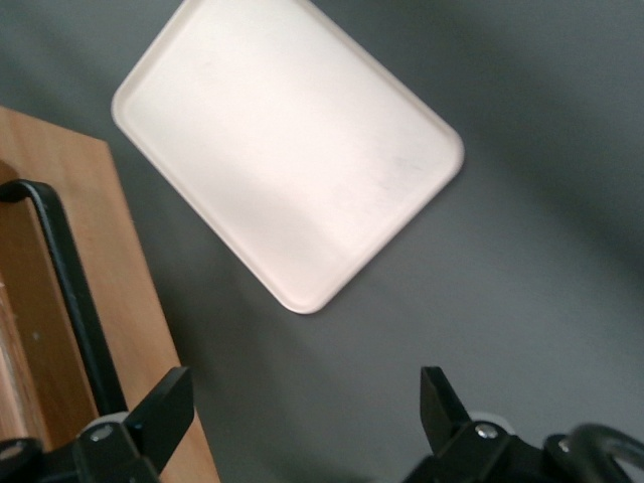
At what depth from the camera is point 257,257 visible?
48.1 centimetres

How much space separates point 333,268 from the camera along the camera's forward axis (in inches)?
18.07

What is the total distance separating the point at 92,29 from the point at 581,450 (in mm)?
680

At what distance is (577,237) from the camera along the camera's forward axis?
39.8 cm

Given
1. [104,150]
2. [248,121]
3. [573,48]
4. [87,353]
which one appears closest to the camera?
[87,353]

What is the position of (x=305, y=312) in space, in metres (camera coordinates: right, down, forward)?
(-0.025, 0.084, 0.465)

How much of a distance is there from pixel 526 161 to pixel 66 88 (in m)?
0.61

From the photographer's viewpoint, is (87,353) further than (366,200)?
No

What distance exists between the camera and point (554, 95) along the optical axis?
1.317ft

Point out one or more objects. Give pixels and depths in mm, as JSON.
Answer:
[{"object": "handle", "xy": [71, 293], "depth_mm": 231}]

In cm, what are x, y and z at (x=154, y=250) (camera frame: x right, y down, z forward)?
(-23.0, 1.1, 51.6)

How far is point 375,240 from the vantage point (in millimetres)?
447

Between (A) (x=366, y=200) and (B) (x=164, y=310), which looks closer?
(A) (x=366, y=200)

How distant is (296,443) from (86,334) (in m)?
0.33

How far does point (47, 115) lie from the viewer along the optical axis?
1.811 feet

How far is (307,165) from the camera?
1.524 ft

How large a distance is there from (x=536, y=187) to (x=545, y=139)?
5.1 centimetres

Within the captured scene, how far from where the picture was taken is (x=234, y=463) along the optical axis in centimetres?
49.4
